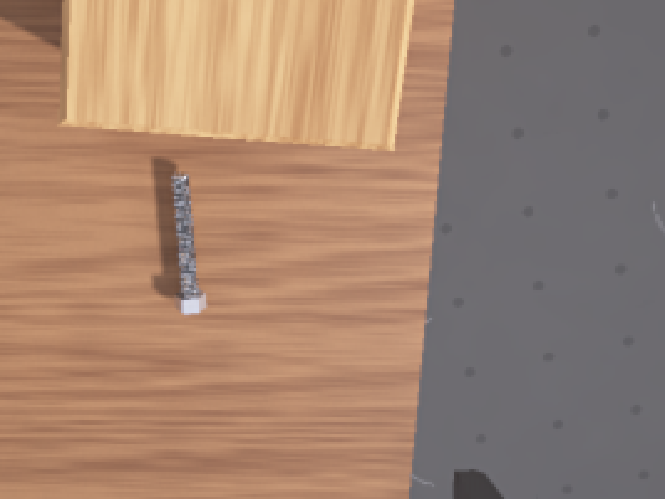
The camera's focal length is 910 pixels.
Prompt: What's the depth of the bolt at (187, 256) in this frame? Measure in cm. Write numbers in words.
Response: twenty centimetres

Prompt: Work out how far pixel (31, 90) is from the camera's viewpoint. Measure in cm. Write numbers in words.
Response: nineteen centimetres

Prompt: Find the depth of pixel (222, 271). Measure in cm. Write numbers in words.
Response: twenty-one centimetres

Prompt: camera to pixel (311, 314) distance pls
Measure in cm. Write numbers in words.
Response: twenty-two centimetres

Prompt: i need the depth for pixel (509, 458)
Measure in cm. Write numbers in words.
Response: twenty-four centimetres

